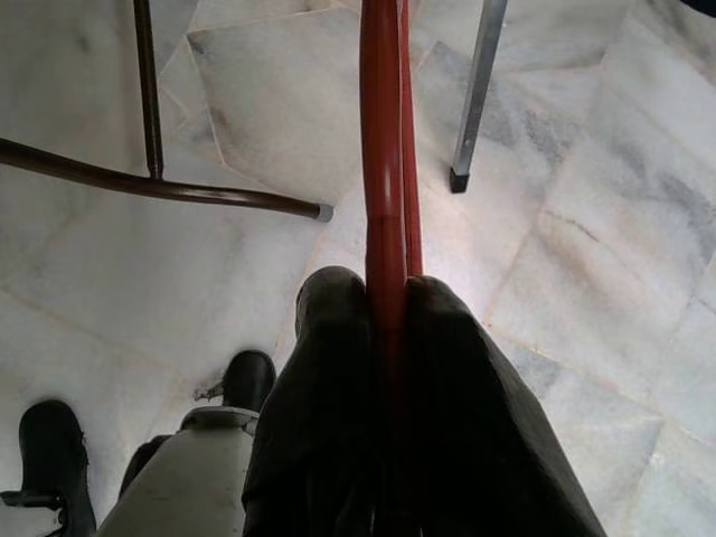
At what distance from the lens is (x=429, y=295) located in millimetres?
82

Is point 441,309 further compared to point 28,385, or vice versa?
point 28,385

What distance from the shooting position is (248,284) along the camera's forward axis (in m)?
0.610

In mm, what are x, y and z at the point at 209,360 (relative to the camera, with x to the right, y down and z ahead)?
(-202, 129, 597)

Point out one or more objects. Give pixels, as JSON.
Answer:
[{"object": "red hanger", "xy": [380, 133]}]

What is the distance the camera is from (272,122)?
0.636m

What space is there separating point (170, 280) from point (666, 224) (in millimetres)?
734

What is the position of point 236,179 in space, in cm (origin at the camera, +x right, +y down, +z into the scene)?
(-17.3, -11.8, 62.4)

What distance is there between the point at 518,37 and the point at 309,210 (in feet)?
1.353

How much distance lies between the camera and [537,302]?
659 mm

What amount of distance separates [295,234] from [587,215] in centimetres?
43.6

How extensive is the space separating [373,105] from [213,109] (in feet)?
2.000

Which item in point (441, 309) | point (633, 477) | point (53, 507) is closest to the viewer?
point (441, 309)

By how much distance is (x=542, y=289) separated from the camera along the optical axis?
66.1cm

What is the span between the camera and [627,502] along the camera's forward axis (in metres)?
0.659

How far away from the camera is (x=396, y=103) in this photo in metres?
0.090

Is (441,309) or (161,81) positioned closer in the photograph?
(441,309)

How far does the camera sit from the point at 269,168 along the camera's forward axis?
630 millimetres
